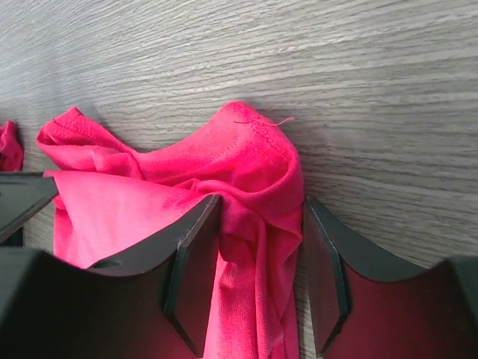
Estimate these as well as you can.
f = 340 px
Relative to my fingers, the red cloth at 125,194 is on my left.
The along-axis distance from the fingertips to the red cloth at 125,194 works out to 0.027 m.
